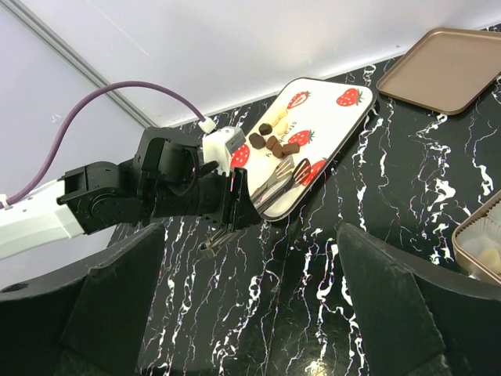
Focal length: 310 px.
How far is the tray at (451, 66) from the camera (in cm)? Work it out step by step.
Physical size ≈ 19.4 cm
Opposite edges: (412, 103), (484, 31)
Apparent size = sqrt((484 - 412)^2 + (103 - 31)^2) = 102 px
Depth = focal length * physical size / apparent size = 310 * 19.4 / 102 = 59.0 cm
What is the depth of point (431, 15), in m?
0.614
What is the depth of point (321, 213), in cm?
55.9
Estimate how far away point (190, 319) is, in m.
0.588
